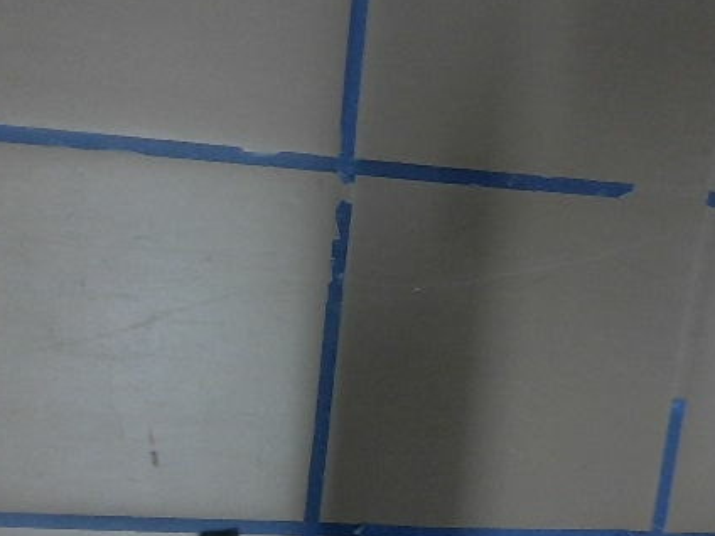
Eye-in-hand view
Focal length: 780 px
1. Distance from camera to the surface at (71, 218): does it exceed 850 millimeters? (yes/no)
no
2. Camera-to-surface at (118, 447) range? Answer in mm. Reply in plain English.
It's about 505 millimeters away.
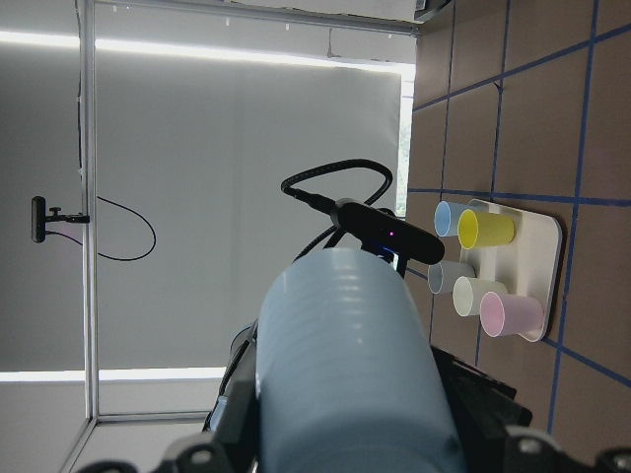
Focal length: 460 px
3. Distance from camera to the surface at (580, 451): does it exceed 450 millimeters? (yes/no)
yes
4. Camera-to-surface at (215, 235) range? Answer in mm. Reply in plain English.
It's about 2266 millimeters away.
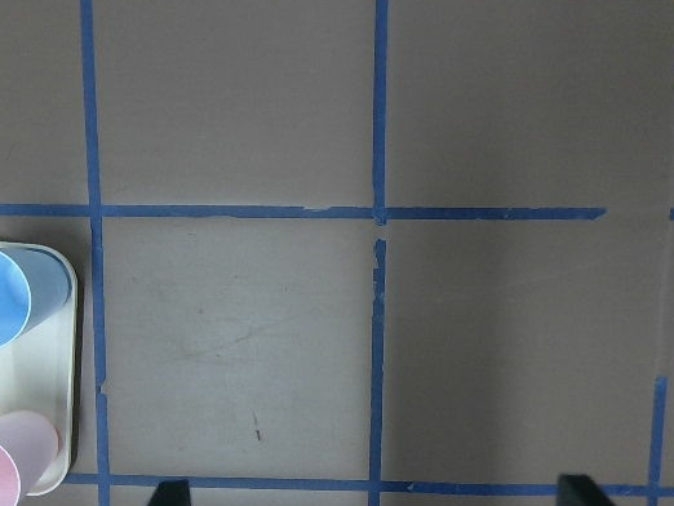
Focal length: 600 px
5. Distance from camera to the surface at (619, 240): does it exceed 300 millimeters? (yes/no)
yes
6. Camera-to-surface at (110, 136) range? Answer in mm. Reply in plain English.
It's about 501 millimeters away.
